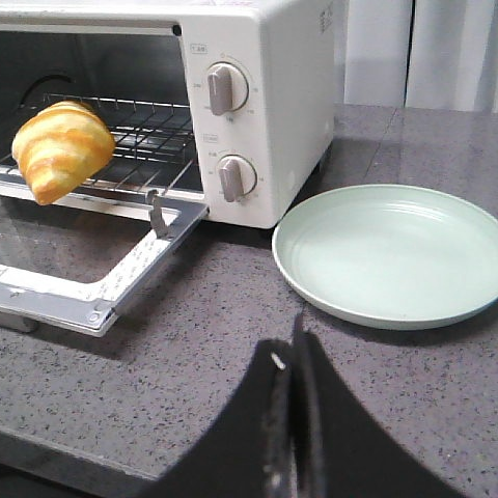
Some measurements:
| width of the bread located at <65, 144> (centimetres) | 8 |
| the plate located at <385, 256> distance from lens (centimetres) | 45 |
